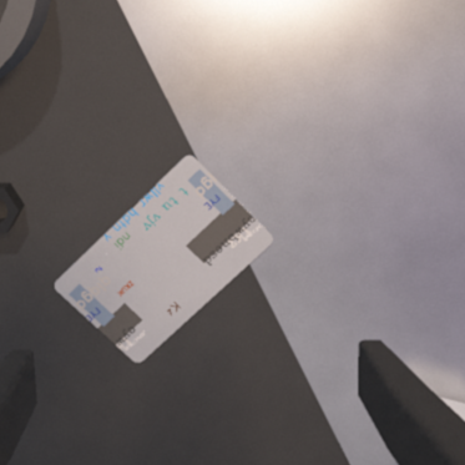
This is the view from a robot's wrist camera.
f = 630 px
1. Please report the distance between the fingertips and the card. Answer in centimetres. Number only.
17
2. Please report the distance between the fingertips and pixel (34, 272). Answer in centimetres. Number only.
19
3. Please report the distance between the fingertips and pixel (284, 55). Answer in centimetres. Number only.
18
